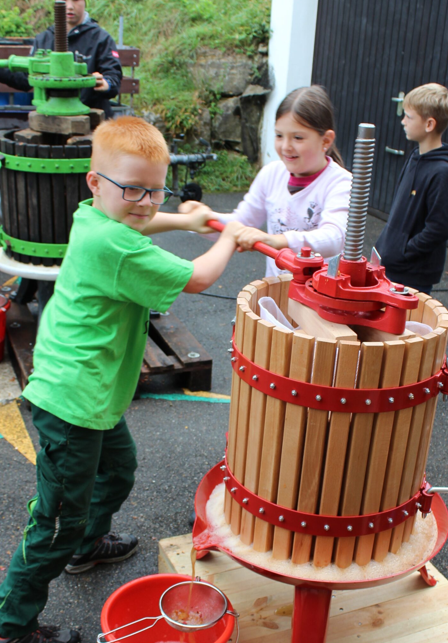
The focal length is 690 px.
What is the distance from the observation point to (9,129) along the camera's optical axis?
6.28m

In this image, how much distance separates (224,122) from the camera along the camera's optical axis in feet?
29.9

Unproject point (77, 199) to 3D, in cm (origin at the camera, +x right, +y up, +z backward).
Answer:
(-76, 63, -360)

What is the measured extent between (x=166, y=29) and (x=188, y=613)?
9.39 metres

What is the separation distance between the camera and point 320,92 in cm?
261

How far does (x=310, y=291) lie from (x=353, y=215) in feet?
0.75

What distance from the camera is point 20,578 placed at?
213cm

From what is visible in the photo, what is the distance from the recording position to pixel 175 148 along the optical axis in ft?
26.7

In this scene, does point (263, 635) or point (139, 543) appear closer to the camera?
point (263, 635)

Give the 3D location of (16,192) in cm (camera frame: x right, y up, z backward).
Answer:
(-109, 67, -362)

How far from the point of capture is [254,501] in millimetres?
1853

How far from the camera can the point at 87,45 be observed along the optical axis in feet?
15.4

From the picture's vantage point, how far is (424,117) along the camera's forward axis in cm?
370

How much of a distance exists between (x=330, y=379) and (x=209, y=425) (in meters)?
2.11

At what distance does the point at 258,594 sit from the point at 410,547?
598mm

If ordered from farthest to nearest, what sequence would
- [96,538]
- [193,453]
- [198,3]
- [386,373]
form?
[198,3]
[193,453]
[96,538]
[386,373]

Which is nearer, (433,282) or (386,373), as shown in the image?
(386,373)

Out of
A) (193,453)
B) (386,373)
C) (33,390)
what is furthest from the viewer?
(193,453)

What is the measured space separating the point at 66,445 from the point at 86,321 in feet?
1.23

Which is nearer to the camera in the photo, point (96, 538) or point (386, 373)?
point (386, 373)

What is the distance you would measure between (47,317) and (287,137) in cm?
110

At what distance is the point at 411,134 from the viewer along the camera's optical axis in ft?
12.5

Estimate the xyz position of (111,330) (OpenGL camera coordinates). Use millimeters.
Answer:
(-333, -27, -2044)
